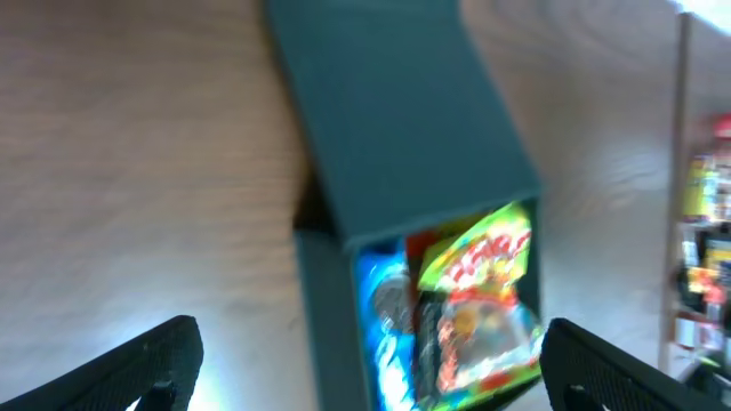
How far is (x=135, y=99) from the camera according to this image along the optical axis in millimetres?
213

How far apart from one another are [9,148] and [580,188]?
58.6 centimetres

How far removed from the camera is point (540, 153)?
0.46 meters

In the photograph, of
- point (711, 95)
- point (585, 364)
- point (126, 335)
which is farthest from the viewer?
point (711, 95)

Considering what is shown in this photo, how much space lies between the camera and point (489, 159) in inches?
11.65

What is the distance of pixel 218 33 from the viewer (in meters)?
0.24

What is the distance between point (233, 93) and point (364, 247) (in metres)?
0.13

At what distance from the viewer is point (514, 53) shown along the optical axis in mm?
410

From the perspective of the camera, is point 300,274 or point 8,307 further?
point 300,274

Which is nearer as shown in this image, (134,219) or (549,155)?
(134,219)

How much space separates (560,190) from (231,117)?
1.389 ft

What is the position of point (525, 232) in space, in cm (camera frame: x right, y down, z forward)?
(13.1, 2.2, 30.7)

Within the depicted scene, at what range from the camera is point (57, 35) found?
0.628 feet

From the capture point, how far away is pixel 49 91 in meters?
0.19

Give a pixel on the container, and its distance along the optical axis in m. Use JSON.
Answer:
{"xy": [326, 298], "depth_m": 0.261}

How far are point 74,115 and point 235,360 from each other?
7.15 inches

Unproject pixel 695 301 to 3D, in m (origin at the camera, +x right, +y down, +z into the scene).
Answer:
(0.749, 0.220, 0.841)

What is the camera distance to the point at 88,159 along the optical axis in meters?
0.20
